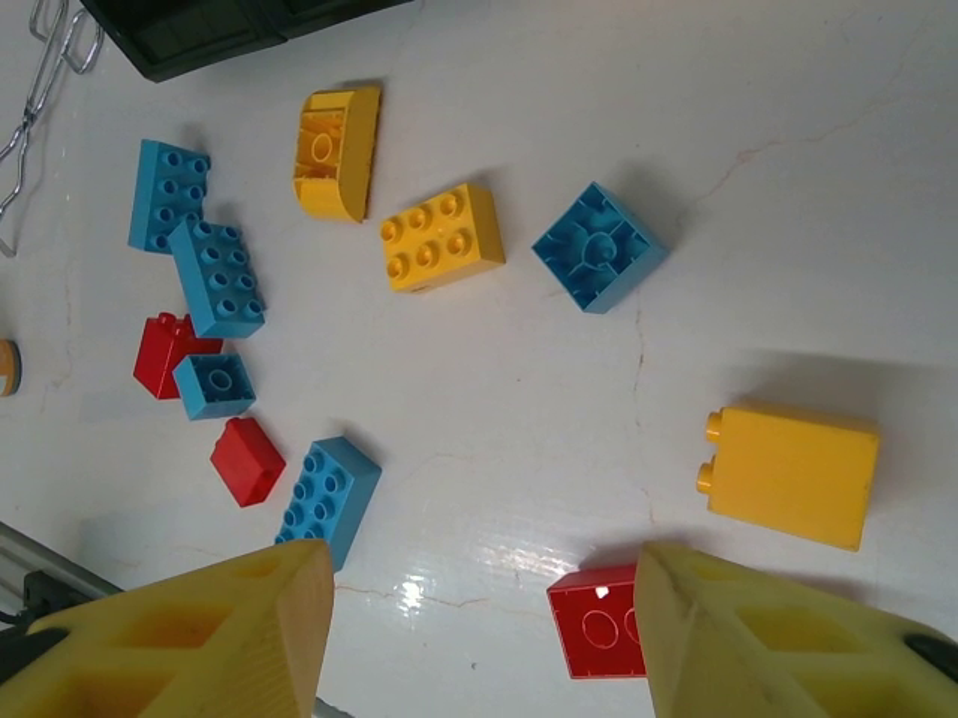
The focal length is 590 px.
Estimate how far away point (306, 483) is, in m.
0.281
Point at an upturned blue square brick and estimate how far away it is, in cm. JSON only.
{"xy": [599, 247], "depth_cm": 20.8}
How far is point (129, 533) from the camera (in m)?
0.420
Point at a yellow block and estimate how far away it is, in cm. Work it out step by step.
Position in the image: (789, 471)
Opposite edges: (774, 529), (798, 412)
Apparent size = sqrt((798 - 774)^2 + (529 - 412)^2) = 119 px
Actual size: about 3.3 cm
Distance = focal length * actual size / apparent size = 590 * 3.3 / 119 = 16.4 cm
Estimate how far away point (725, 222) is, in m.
0.196
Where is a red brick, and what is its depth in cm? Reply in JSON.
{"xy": [599, 621], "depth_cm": 20.1}
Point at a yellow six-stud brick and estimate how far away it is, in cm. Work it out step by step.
Position in the image: (439, 237)
Opposite edges: (384, 257), (497, 219)
Apparent size = sqrt((497 - 384)^2 + (257 - 219)^2) = 119 px
Actual size: about 5.1 cm
Distance = focal length * actual size / apparent size = 590 * 5.1 / 119 = 25.3 cm
